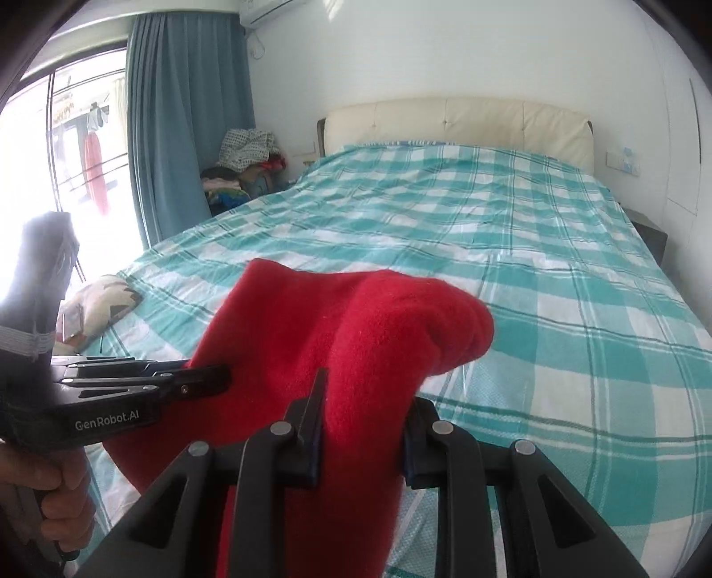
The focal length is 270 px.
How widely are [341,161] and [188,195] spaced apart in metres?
1.103

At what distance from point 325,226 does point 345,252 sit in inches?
8.86

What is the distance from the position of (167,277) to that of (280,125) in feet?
6.125

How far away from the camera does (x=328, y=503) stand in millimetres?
67

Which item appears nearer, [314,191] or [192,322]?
[192,322]

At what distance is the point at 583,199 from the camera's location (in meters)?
0.769

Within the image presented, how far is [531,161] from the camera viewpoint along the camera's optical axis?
0.952 meters

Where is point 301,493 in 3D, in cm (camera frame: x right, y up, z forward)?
(-1.7, -5.6, 6.7)

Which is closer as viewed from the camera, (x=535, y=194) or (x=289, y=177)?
(x=535, y=194)

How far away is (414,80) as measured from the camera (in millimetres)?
1208

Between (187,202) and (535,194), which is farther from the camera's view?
(187,202)

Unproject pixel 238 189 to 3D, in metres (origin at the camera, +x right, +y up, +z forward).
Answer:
(-0.934, 0.902, 1.839)

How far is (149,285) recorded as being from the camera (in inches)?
24.24

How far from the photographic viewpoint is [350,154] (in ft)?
4.533

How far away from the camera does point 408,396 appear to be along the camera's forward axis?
3.31 inches

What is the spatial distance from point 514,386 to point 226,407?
0.260 m

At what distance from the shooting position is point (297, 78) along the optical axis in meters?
1.544

